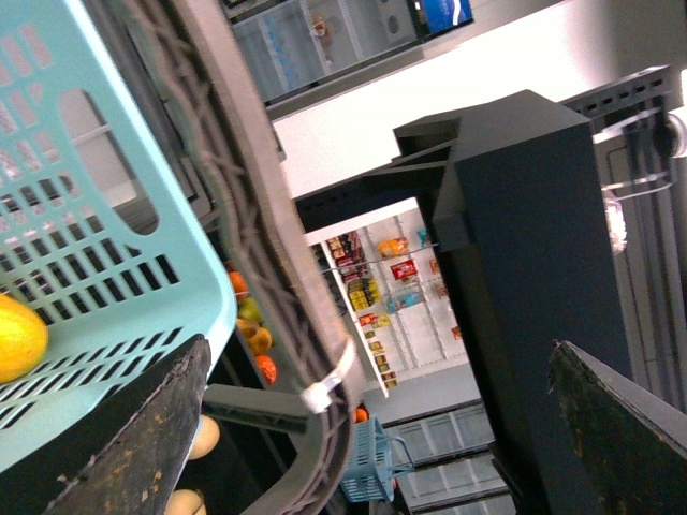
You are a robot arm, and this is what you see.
Question: Can you tell how much farther the camera is from the surface at column 91, row 295 than from the surface at column 311, row 446?
1) 196 millimetres 2) 894 millimetres 3) 539 millimetres 4) 325 millimetres
Answer: 1) 196 millimetres

Question: Taking depth into account, what's the distance between the pale blue basket at pixel column 98, row 215 and the lemon at pixel column 19, row 338?
1) 111 millimetres 2) 75 millimetres
Answer: 1) 111 millimetres

Question: What is the true 3D distance from the surface at column 188, row 309 to the surface at column 58, row 366?
1) 51 millimetres 2) 105 millimetres
Answer: 2) 105 millimetres

Question: how much further back is the surface at column 48, row 217 compared to the surface at column 553, row 378
1) 451 millimetres 2) 207 millimetres
Answer: 2) 207 millimetres

Question: How far away from the viewer does the pale blue basket at pixel column 98, row 215 sit?
1) 645 millimetres 2) 305 millimetres
Answer: 2) 305 millimetres

Question: Could you estimate how far the lemon at pixel column 19, row 338 is from the camera?
1) 314 millimetres 2) 163 millimetres
Answer: 1) 314 millimetres

